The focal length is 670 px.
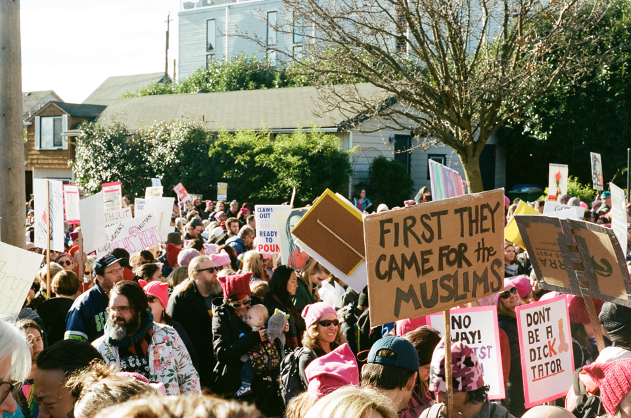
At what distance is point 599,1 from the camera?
15742 millimetres

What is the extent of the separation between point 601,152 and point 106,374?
88.0 ft

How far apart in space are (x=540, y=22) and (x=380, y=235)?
1562 centimetres

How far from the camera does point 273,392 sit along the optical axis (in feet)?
17.1

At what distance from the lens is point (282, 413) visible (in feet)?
17.2

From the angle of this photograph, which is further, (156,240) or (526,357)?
(156,240)

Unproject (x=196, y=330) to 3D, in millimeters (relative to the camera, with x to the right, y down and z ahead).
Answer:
(-1072, 1089, 6047)

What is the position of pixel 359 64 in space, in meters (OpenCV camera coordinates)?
(1.05, -3.41, 15.89)

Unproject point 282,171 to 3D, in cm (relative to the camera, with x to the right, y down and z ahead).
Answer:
(-117, -134, 2378)

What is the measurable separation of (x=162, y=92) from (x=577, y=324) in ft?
159

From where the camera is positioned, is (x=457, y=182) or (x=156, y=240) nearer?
(x=457, y=182)

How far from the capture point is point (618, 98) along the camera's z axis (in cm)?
2558

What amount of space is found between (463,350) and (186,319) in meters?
3.14

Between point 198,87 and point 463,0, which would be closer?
point 463,0

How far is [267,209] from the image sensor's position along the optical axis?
32.7ft

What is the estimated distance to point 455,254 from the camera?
13.3ft

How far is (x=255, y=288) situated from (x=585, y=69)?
1243 centimetres

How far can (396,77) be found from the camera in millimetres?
16359

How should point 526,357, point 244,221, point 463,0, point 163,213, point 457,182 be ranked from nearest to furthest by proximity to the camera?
1. point 526,357
2. point 457,182
3. point 163,213
4. point 463,0
5. point 244,221

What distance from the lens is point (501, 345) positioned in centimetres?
505

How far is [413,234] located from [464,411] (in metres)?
1.01

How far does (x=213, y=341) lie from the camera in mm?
5371

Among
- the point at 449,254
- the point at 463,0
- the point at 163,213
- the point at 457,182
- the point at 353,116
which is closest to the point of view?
the point at 449,254
